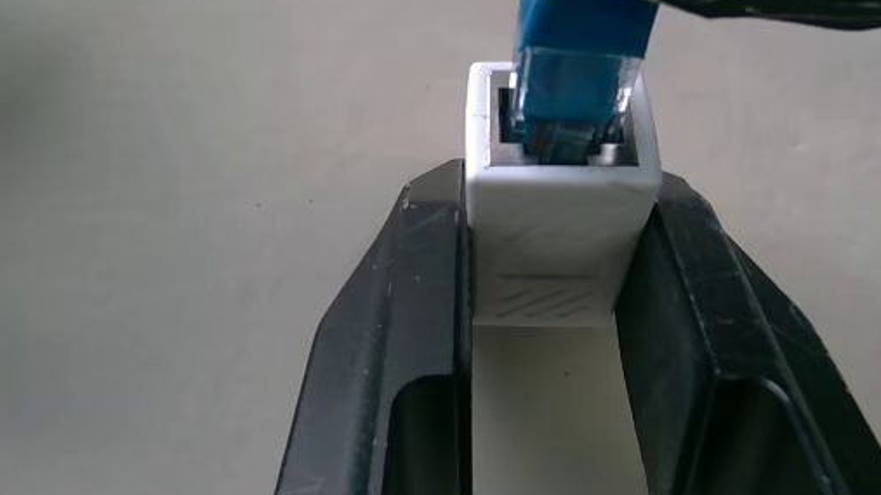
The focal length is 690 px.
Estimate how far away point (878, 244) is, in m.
0.113
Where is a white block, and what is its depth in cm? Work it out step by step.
Location: (556, 230)
Edges: (466, 194), (657, 194)
Size in the image = 657 - 466 = 191 px
True size ≈ 2.1 cm
Depth = focal length · true size / size in the image = 690 · 2.1 / 191 = 7.6 cm
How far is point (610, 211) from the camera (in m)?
0.076
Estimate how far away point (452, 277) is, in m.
0.069
